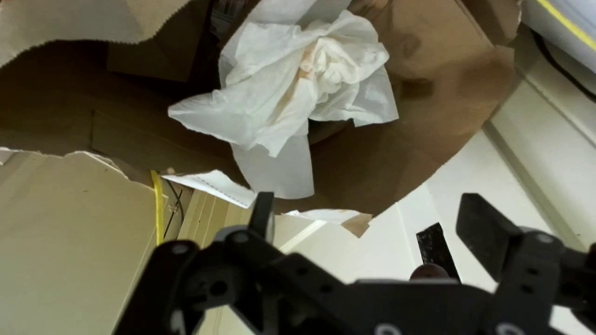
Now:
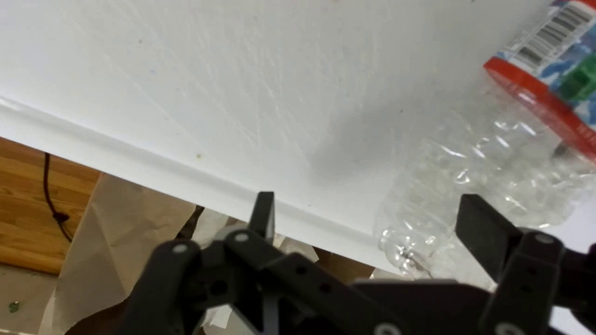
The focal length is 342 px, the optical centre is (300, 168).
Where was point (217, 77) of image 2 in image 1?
out of view
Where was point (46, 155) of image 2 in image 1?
out of view
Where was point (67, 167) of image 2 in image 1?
out of view
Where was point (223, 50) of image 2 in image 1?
out of view
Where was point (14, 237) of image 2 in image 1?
out of view
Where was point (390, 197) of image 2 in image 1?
out of view
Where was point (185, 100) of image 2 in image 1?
out of view
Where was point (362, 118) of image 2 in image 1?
out of view
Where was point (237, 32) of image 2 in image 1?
out of view
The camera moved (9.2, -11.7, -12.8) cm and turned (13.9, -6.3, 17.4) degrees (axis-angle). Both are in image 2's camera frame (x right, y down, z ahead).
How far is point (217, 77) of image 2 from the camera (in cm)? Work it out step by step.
Match in image 1: out of view, so can't triangulate
Estimated depth ≈ 15.6 cm
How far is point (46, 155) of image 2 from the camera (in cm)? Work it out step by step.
Match in image 1: out of view, so can't triangulate
Estimated depth ≈ 121.8 cm
